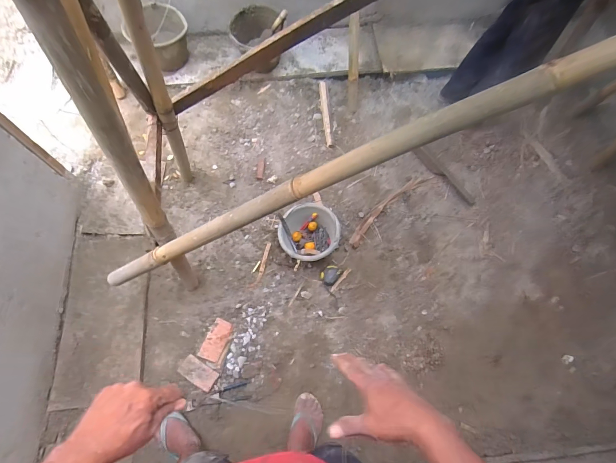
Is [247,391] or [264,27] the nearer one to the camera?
[247,391]

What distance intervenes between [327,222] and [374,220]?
0.279 m

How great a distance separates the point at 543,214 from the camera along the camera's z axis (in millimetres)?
1562

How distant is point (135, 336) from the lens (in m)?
1.245

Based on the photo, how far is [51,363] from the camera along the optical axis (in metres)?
1.199

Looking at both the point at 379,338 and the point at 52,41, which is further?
the point at 379,338

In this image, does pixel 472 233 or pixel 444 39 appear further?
pixel 444 39

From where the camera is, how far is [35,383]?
112.9cm

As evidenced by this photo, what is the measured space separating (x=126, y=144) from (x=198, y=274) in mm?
835

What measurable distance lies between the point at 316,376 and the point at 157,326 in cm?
66.2

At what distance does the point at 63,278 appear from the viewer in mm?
1329

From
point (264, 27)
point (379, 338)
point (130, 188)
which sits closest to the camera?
point (130, 188)

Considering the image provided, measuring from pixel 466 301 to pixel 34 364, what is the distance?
163.3 centimetres

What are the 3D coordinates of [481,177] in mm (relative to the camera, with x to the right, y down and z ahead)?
(870, -271, 1648)

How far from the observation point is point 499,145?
1.719m

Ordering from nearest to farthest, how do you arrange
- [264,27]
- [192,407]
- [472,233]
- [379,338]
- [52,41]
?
[52,41] → [192,407] → [379,338] → [472,233] → [264,27]

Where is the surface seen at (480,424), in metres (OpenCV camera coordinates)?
(0.636, 0.712, 1.212)

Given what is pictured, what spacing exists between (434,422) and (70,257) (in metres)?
1.500

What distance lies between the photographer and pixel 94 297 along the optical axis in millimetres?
1416

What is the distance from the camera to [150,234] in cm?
98.7

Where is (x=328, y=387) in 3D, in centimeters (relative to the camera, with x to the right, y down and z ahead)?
(8.1, 62.0, 130.8)

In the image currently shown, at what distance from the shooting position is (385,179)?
65.01 inches

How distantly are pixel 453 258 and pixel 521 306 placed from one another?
32.9 centimetres
